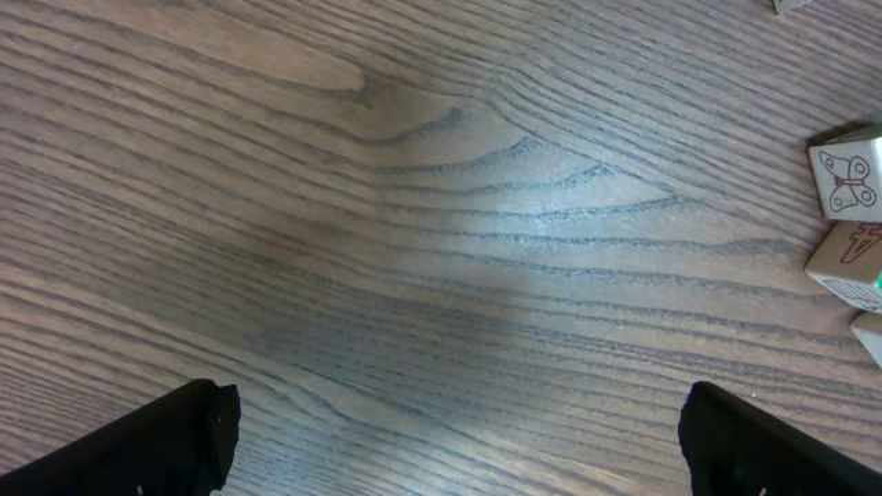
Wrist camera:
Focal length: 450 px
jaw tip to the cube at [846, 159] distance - 18 centimeters.
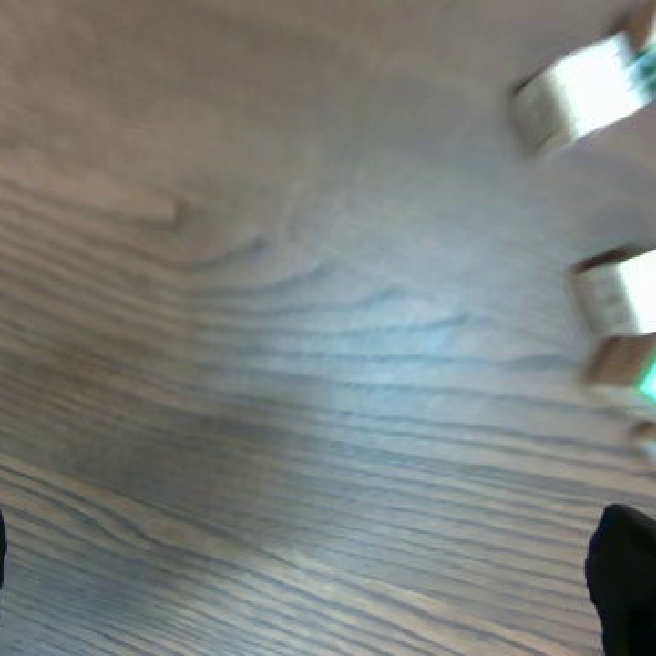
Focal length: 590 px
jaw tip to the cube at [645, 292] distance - 21 centimeters.
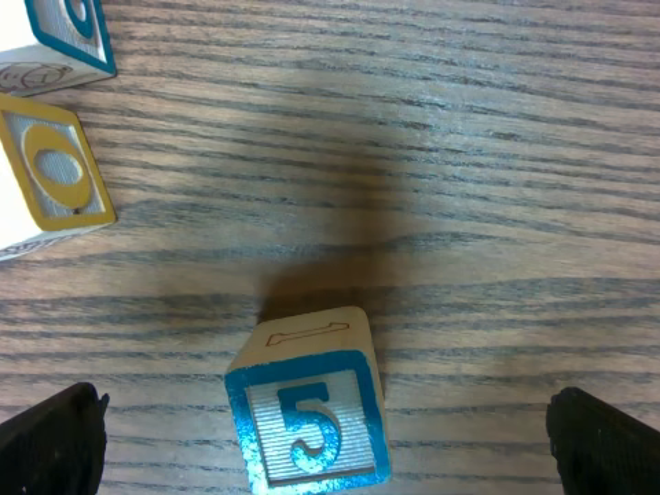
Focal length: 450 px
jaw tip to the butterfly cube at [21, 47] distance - 9 centimeters.
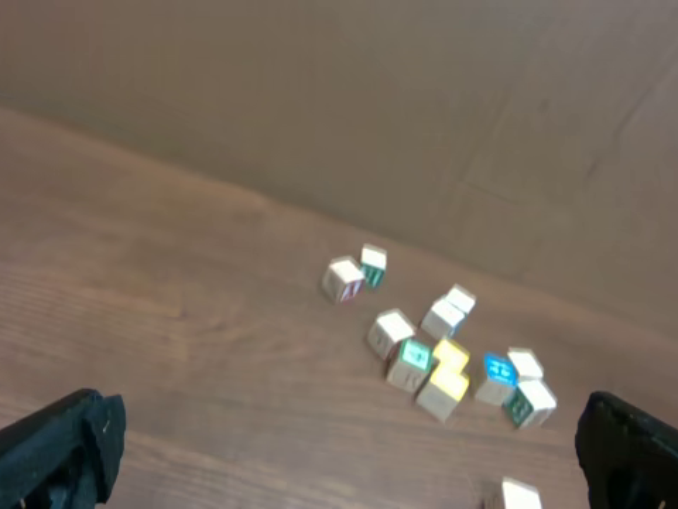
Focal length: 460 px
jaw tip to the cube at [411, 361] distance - 33 centimeters.
